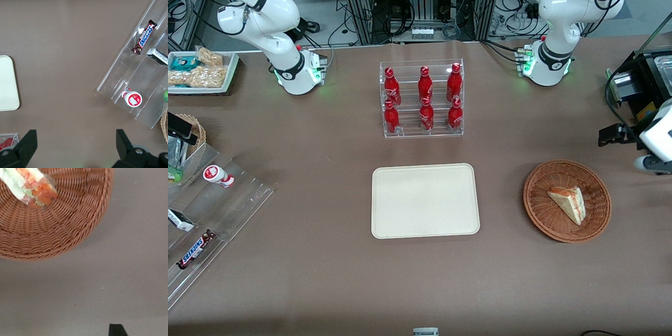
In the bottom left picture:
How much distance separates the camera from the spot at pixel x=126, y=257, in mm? 584 mm
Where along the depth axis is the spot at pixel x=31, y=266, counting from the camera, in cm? 55.7 cm
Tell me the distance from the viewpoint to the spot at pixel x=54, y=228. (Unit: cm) 51.9 cm
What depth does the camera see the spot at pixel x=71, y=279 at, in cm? 58.4 cm
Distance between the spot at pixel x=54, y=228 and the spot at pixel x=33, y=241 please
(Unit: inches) 1.9 in
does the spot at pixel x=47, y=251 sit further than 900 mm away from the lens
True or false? false
